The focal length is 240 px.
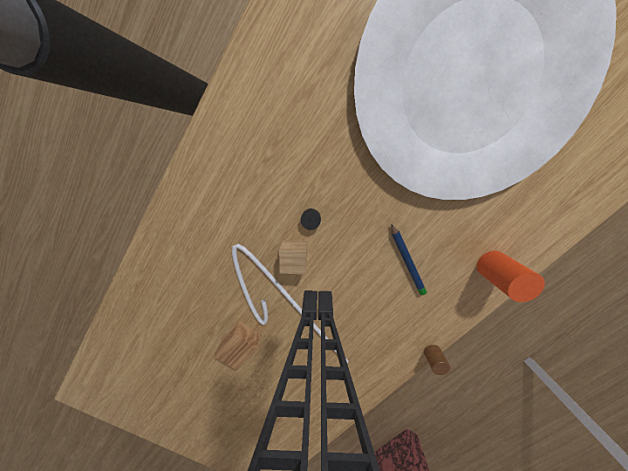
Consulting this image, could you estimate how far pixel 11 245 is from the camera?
1.347m

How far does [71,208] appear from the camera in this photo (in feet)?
4.130

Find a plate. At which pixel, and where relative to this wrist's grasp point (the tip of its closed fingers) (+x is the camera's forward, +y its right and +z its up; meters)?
[477, 87], offset (0.089, 0.177, 0.206)

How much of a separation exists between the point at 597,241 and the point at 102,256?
8.680 feet

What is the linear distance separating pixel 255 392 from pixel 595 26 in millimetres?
662

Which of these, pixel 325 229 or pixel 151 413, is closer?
pixel 325 229

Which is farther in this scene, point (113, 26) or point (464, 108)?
point (113, 26)

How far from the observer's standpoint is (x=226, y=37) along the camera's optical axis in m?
0.981

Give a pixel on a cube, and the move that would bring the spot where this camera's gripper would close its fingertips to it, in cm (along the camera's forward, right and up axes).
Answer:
(293, 256), offset (13.4, -2.9, 1.6)

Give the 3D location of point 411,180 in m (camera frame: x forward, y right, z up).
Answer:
(0.291, 0.118, 0.067)

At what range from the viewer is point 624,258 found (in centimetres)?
125.9

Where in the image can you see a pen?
(408, 261)

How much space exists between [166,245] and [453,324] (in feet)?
1.484

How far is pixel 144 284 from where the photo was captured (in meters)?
0.373

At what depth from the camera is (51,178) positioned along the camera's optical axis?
3.961 ft

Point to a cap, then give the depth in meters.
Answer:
(310,219), 0.314 meters

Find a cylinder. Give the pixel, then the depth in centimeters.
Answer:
(510, 276), 28.6 centimeters

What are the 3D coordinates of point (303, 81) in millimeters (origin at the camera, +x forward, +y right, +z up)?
(272, -11, 174)

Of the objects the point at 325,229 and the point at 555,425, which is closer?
the point at 325,229

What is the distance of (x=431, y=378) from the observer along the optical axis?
1.592 m

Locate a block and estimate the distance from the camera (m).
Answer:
[237,345], 0.370 m

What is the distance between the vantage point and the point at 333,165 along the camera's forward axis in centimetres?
30.2

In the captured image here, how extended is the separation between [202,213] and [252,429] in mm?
450
